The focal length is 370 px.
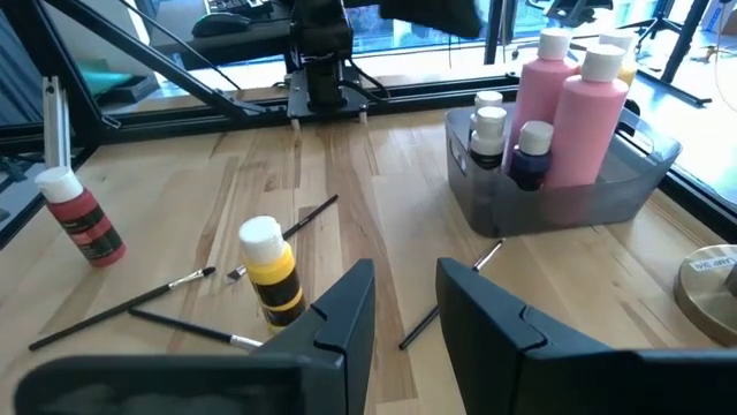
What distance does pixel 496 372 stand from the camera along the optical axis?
0.067 metres

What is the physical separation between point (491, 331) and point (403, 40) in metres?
3.696

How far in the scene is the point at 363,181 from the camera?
460 millimetres

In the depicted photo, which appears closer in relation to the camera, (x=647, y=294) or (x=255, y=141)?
(x=647, y=294)

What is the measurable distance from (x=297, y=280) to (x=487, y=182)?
0.186 m

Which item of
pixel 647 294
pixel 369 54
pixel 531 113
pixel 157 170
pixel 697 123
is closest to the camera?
pixel 647 294

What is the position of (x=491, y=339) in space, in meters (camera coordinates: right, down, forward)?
(0.021, 0.024, 0.069)

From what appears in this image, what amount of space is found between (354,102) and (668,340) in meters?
0.485

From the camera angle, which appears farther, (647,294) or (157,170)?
(157,170)

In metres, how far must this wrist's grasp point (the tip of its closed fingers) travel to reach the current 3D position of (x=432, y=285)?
0.229

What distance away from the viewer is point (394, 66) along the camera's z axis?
10.656 ft

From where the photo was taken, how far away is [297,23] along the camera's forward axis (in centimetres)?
51.1

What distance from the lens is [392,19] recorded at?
0.930ft

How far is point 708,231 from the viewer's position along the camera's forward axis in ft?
1.191

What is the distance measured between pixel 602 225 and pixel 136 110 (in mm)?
710

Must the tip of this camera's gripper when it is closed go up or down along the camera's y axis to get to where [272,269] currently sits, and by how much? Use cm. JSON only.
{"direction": "down", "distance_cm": 2.3}

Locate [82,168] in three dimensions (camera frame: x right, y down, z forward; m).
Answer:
(-0.412, -0.054, 0.517)

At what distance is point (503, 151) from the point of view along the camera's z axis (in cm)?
37.6

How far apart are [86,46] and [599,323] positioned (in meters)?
3.772

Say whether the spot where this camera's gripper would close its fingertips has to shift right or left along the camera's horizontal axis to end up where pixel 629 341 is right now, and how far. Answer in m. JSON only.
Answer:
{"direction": "right", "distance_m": 0.179}

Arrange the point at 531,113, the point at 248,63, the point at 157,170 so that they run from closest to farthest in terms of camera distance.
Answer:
the point at 531,113 < the point at 157,170 < the point at 248,63

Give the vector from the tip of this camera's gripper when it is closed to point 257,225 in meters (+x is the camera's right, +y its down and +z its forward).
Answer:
(-0.090, -0.007, 0.142)

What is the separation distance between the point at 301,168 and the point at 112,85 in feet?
10.293

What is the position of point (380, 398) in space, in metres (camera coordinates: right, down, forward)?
(0.003, 0.130, 0.254)

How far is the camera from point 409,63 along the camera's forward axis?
328.6 centimetres

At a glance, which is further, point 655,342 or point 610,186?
point 610,186

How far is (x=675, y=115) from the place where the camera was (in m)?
2.355
